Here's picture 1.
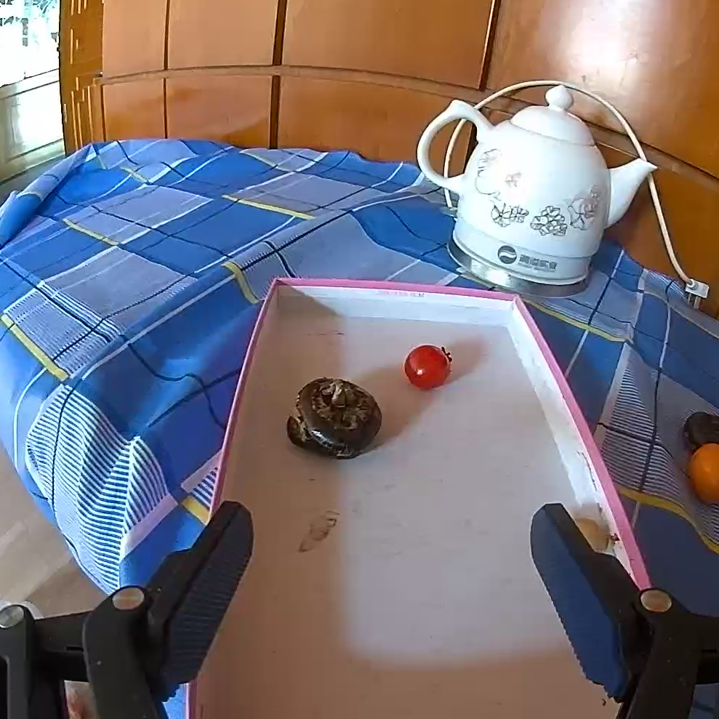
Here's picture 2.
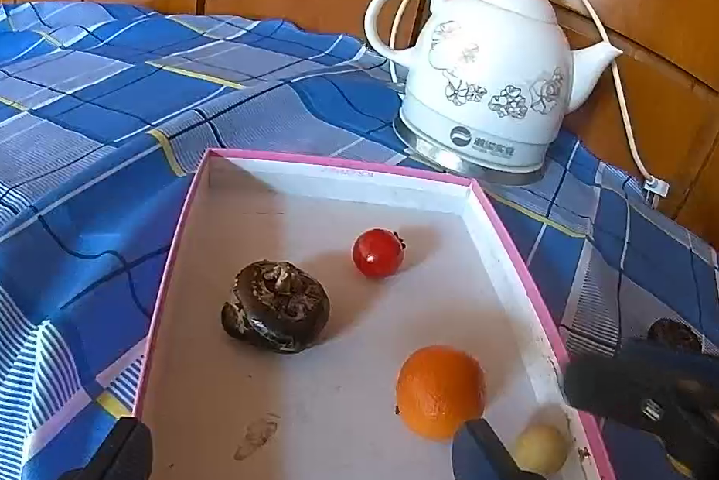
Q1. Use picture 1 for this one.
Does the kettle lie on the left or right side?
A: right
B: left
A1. A

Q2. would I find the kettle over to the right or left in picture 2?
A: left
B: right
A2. B

